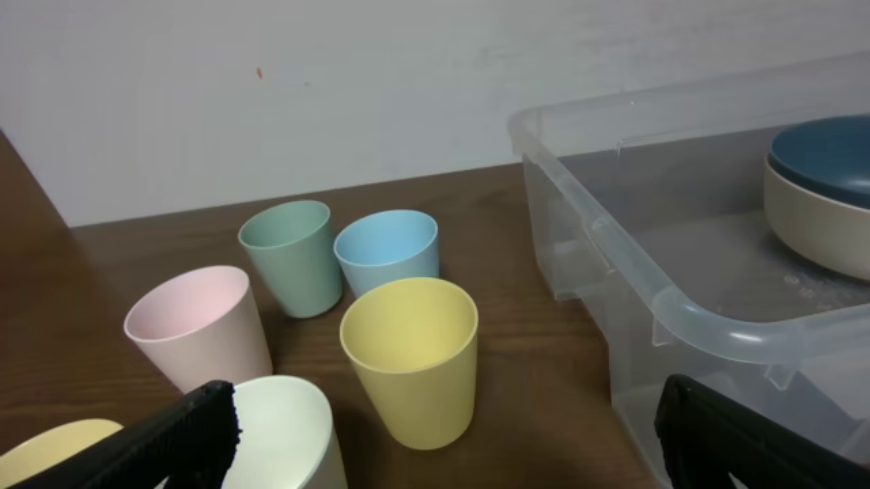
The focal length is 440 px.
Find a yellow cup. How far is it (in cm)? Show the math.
Pixel: (409, 325)
Edge pixels: (405, 444), (410, 278)
Size in the image = √((410 − 405)² + (444 − 278)²) = 166 px
True size ≈ 9.9 cm
Distance from the camera = focal length × true size / size in the image = 440 × 9.9 / 166 = 26.2 cm
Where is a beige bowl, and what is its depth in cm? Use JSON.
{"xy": [820, 224], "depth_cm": 30.9}
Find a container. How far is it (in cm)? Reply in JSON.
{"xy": [654, 181], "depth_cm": 39.1}
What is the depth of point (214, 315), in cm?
32.7
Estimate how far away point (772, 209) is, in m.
0.35
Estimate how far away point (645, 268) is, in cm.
17.6
